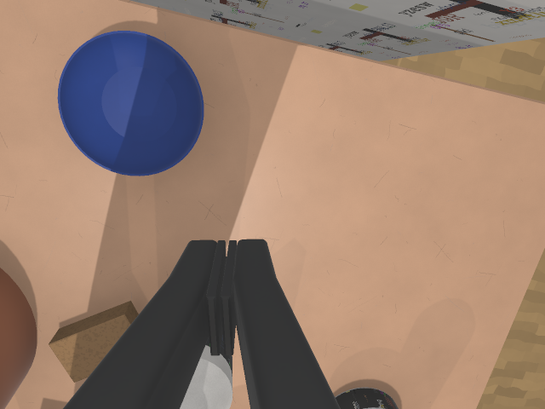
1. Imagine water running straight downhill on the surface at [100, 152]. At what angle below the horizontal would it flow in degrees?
53°
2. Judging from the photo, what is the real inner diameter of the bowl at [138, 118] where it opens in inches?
3.7 in
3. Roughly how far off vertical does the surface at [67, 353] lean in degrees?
90°
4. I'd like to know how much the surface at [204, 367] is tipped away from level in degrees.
57°
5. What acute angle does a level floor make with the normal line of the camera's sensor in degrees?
72°
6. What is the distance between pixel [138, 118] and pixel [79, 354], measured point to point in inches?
7.9 in
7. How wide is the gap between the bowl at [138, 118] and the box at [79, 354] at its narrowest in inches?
4.7 in
